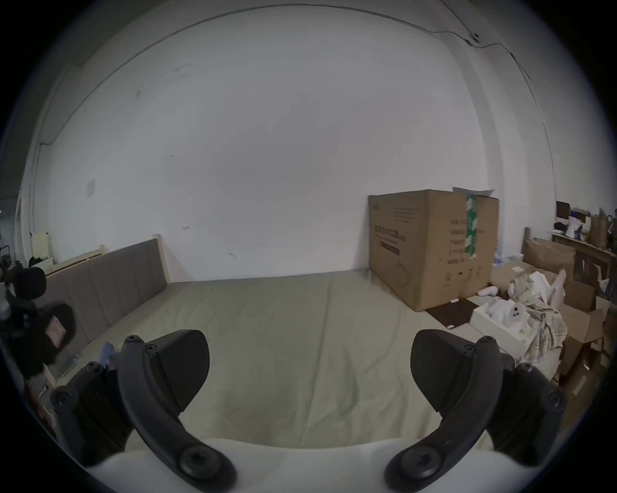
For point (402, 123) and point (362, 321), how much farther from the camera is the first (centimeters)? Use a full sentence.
With point (362, 321) set to zero depth, point (402, 123) sits at 38.2cm.
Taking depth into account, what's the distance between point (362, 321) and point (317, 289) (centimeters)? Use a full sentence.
A straight line from point (362, 321) to point (317, 289) would be 35.6cm long.
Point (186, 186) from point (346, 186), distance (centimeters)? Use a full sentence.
The Euclidean distance from point (186, 186) to point (346, 186) measures 107.2cm.
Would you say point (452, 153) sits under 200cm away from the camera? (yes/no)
Yes.
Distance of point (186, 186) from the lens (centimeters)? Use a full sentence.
Relative to the camera, point (186, 186) sits at a depth of 101.7cm.
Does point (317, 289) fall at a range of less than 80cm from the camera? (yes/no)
No.
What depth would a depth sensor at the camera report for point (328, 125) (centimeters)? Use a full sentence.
The distance between the lens and point (328, 125) is 101.0cm.
